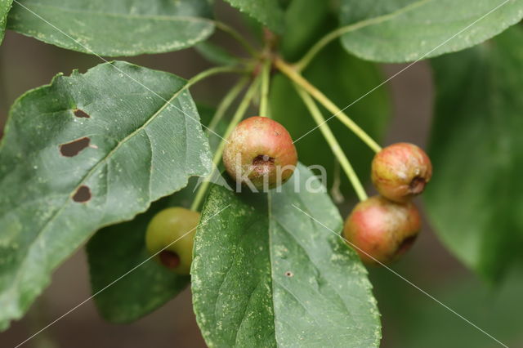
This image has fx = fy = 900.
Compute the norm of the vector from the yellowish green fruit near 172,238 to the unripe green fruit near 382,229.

around 35 millimetres

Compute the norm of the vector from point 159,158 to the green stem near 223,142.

around 21 millimetres

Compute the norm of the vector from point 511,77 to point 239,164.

around 90 millimetres

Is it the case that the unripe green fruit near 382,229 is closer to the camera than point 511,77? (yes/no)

yes

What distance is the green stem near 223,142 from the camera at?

around 160 millimetres

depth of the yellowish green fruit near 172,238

around 152 millimetres

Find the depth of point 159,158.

around 141 millimetres

